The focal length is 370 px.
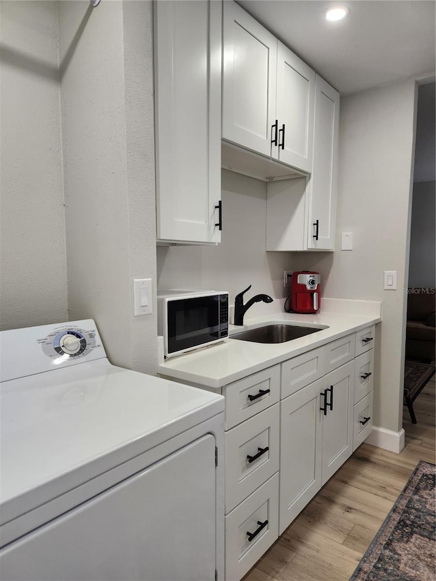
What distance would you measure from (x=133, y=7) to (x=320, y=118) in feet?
4.84

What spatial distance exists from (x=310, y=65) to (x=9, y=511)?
8.22 ft

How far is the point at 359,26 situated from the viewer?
1.82 meters

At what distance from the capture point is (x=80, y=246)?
1456 mm

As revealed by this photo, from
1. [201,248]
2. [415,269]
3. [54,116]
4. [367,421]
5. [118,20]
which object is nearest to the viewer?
[118,20]

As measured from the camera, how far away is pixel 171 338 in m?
1.44

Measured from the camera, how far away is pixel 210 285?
6.98 ft

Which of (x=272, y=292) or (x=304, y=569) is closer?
(x=304, y=569)

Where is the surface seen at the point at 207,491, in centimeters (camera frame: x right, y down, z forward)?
(-3, 52, 96)

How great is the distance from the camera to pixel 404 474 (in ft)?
7.31

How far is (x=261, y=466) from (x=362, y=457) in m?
1.34

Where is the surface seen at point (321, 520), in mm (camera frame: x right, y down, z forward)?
(509, 1135, 1823)

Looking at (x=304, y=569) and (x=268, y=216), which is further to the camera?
(x=268, y=216)

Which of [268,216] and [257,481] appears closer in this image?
[257,481]

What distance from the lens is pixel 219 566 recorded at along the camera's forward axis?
104 cm

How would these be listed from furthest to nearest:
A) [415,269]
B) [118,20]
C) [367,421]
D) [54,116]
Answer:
[415,269], [367,421], [54,116], [118,20]

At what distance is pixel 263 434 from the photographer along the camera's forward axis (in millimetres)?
1449

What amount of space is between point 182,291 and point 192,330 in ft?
0.80

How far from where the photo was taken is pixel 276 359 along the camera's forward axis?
148 centimetres

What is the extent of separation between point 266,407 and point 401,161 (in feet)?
6.29

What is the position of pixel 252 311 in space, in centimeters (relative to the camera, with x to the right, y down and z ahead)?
(23, 14, 245)

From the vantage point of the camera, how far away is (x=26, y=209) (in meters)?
1.39

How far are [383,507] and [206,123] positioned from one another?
2075mm
